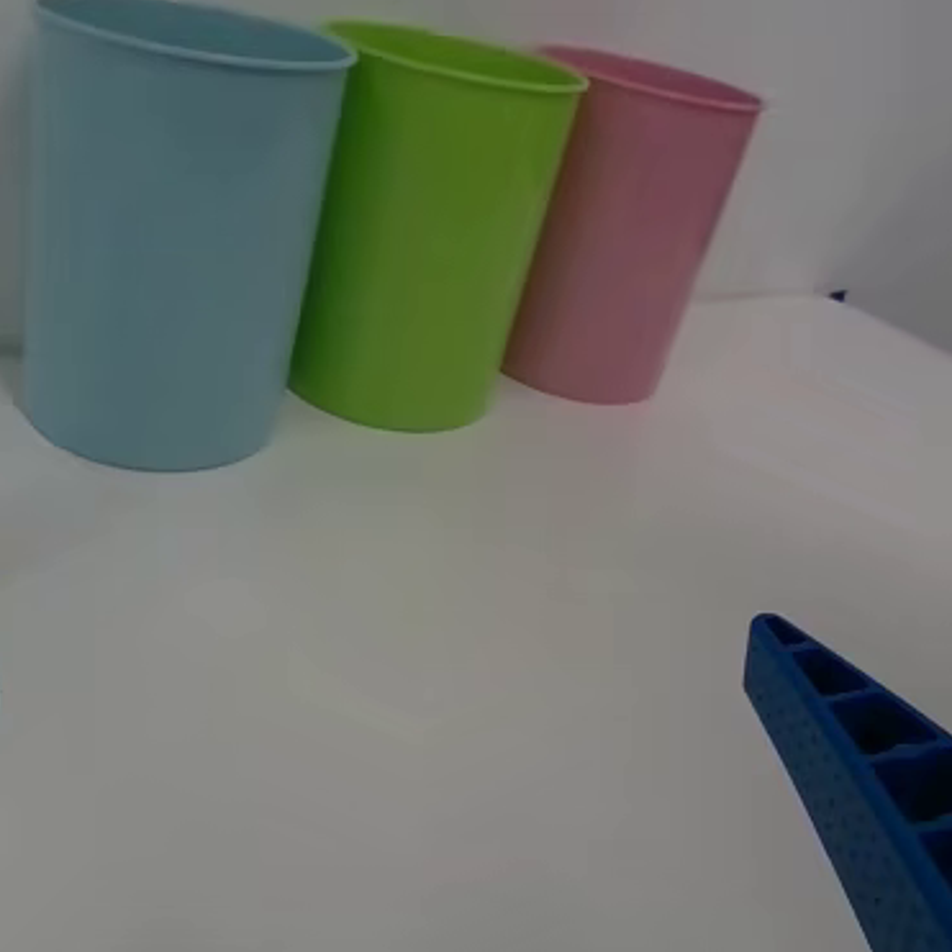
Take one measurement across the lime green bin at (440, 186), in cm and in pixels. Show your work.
True size ≈ 26.6 cm
Edge pixels: (381, 427), (459, 39)
Apparent size = √((459 - 381)² + (427 - 39)²) = 396 px
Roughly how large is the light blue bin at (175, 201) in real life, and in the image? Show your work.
True size ≈ 26.7 cm
Edge pixels: (122, 465), (199, 5)
Apparent size = √((199 - 122)² + (465 - 5)²) = 466 px
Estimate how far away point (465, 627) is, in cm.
46.7
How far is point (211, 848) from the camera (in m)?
0.334
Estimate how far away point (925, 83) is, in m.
1.004
